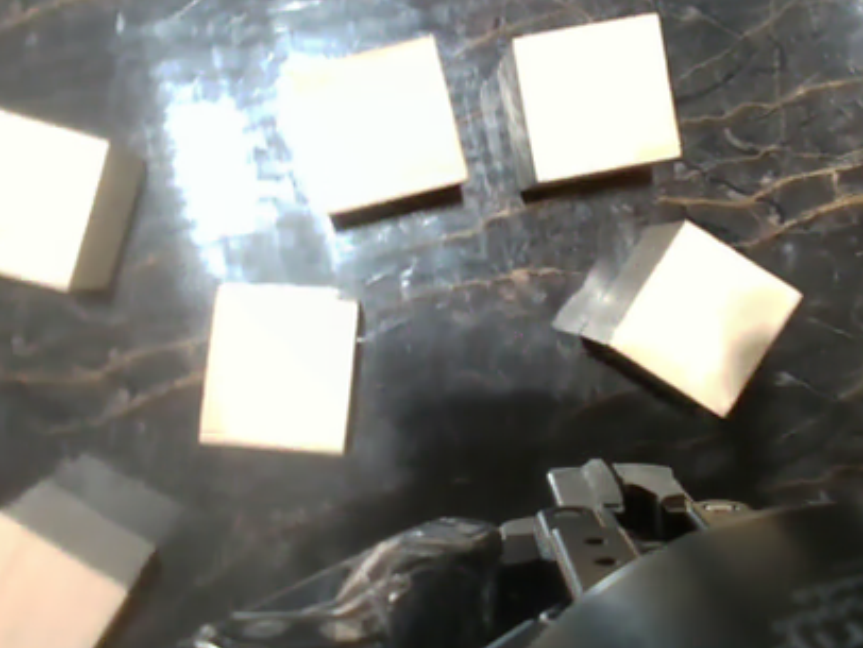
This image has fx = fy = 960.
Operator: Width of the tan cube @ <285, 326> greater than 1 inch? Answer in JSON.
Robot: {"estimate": true}
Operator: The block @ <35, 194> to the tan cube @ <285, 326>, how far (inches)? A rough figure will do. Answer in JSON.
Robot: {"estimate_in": 4}
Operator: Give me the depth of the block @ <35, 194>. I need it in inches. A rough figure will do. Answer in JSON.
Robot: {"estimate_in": 12}
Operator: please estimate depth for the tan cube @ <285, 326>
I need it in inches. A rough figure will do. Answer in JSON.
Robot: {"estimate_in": 12}
